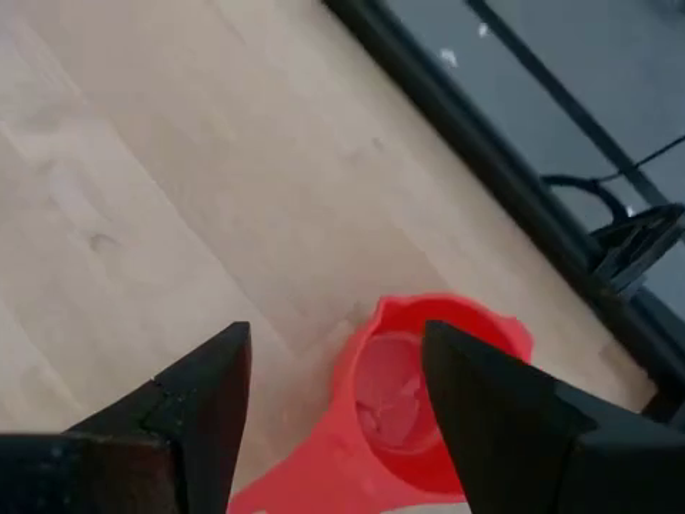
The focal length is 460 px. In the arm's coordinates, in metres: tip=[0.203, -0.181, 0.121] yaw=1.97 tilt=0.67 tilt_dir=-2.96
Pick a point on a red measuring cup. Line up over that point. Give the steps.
Red measuring cup: pixel (368, 466)
Going straight down, the gripper lands at: (268, 371)
Error right in the image ≈ 0.033 m
Error up in the image ≈ -0.039 m
Image right, in the arm's axes = (cos(yaw), sin(yaw)) = (cos(1.97), sin(1.97)) = (-0.389, 0.921)
Image up, in the arm's axes = (-sin(yaw), cos(yaw)) = (-0.921, -0.389)
Move = error right * image right + error up * image up = 0.033 * (-0.389, 0.921) + (-0.039) * (-0.921, -0.389) = (0.023, 0.046) m
New position = tip + move = (0.203, -0.181) + (0.023, 0.046) = (0.226, -0.135) m
Length of the move = sqrt(0.023^2 + 0.046^2) = 0.051 m
Lined up to begin with (within 0.02 m)? 0.051 >= 0.02, so no
